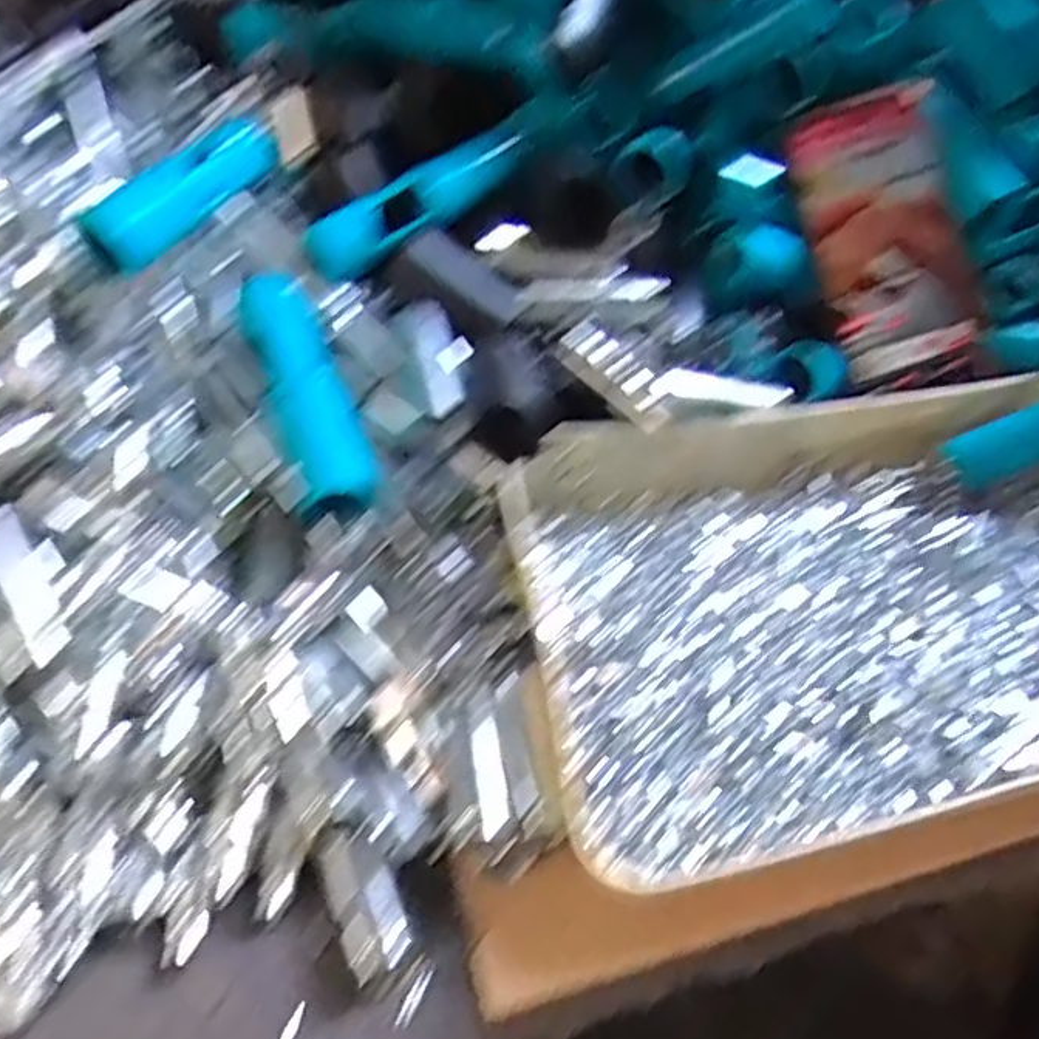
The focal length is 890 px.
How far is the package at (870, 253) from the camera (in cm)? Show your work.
Edges: (854, 95), (920, 386)
Actual size ≈ 16.1 cm
Apparent size = √((920 - 854)² + (386 - 95)²) = 298 px
Distance = focal length × actual size / apparent size = 890 × 16.1 / 298 = 48.1 cm
